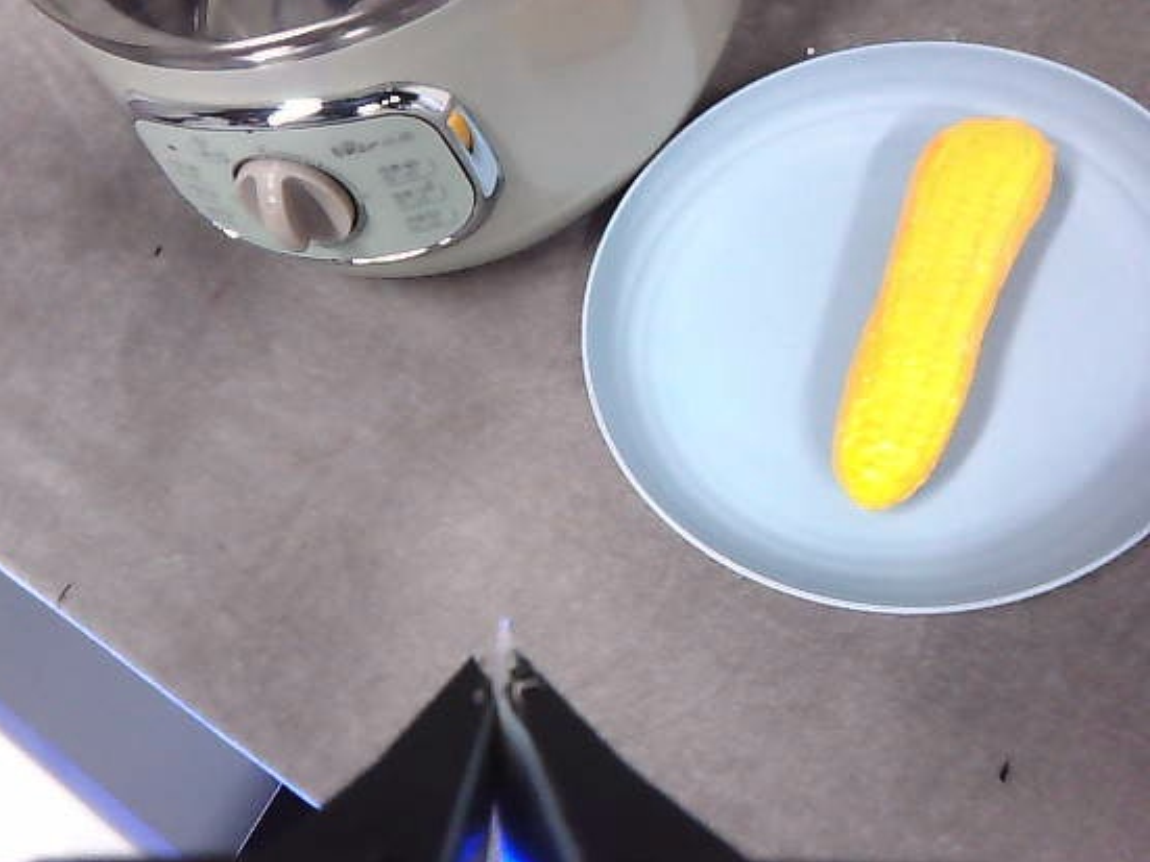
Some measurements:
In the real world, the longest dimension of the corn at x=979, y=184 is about 130 millimetres.
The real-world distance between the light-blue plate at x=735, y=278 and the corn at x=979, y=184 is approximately 82 millimetres.
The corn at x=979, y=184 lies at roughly 292 millimetres from the camera.
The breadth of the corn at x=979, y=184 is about 32 millimetres.
